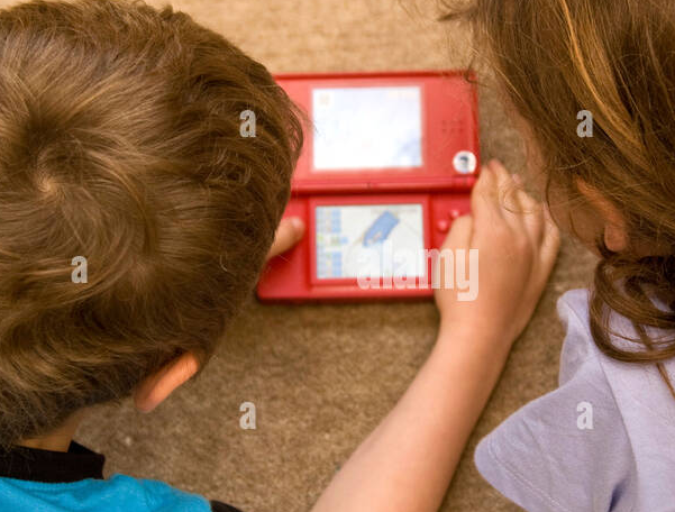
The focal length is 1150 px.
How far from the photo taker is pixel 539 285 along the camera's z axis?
0.85 metres

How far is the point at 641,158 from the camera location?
55 cm

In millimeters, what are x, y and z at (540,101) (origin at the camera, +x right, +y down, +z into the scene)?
(104, -79, 590)

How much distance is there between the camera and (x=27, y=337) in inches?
22.8

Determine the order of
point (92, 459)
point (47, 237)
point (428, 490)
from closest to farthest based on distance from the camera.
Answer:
1. point (47, 237)
2. point (92, 459)
3. point (428, 490)

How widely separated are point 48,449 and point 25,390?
8 cm

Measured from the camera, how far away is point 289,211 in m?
0.85

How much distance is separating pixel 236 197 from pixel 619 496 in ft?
0.88

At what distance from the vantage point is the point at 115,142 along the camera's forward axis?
56 centimetres

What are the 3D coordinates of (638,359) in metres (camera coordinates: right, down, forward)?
(0.15, 0.05, 0.58)

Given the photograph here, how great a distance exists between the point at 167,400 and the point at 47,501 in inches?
9.3

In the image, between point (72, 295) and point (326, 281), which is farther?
point (326, 281)

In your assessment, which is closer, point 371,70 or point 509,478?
point 509,478

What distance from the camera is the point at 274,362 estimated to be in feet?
2.83

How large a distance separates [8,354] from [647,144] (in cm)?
33

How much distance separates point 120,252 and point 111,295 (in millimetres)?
24

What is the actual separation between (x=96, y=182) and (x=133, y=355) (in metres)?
0.10

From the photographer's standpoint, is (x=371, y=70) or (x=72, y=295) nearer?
(x=72, y=295)

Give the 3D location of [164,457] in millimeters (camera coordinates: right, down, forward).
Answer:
(-128, 149, 856)

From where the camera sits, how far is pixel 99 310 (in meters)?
0.58

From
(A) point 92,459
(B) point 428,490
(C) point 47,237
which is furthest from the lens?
(B) point 428,490

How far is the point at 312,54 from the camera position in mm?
927

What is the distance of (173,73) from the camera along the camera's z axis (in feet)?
1.93
